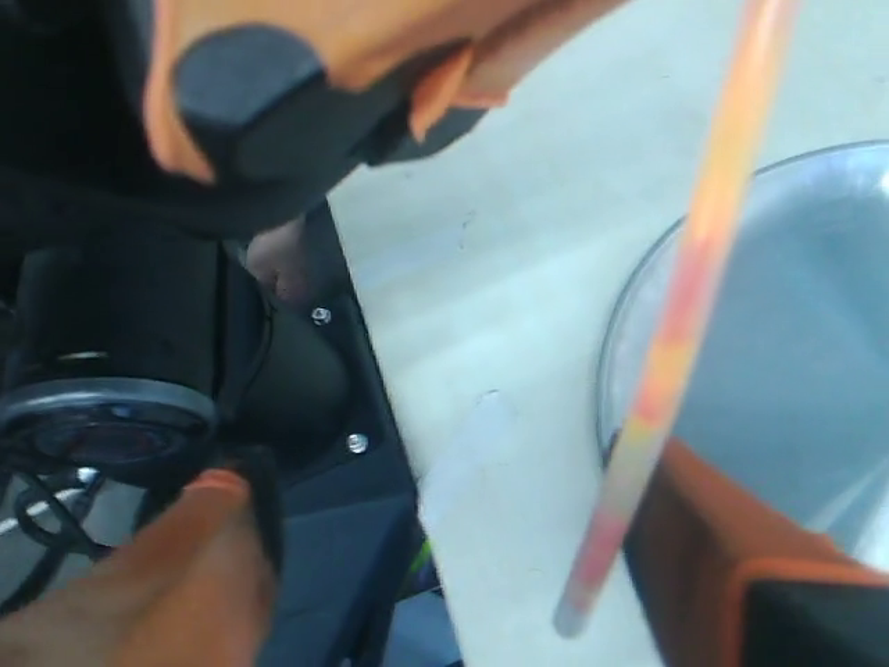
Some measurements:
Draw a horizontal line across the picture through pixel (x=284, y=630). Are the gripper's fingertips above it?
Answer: Yes.
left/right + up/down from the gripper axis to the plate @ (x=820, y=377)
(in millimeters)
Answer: Right 164 mm, then down 60 mm.
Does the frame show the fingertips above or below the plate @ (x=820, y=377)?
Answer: Below.
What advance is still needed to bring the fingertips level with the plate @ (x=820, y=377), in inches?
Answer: 7 in.
